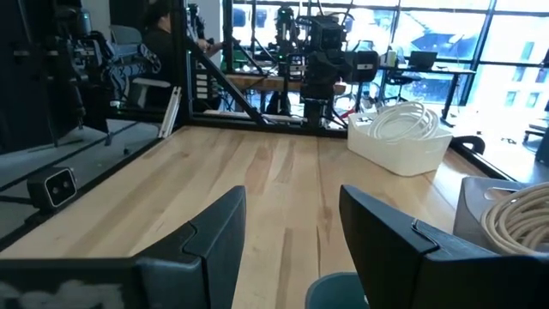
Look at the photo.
Question: is the spot at x=448, y=33 behind the white bin located at x=401, y=136 depth-wise
Return a boolean.
Answer: true

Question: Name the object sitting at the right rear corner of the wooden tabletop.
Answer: A white bin holding coiled cable

Question: How far from the spot at x=448, y=33 is the white bin located at x=401, y=136?
Answer: 387 cm

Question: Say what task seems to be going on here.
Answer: The gripper is held open over a table with coiled cables nearby, perhaps to pick up or sort them, but the exact task isn't clear.

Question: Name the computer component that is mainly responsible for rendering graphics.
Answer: The GPU (graphics processing unit)

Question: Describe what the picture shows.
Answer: An open black gripper points across a wooden tabletop with containers of coiled cable on the right, while robotic equipment, a seated person and large bright windows are visible behind it.

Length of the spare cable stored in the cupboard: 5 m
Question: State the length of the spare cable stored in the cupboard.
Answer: The spare cable stored in the cupboard is 5 m long.

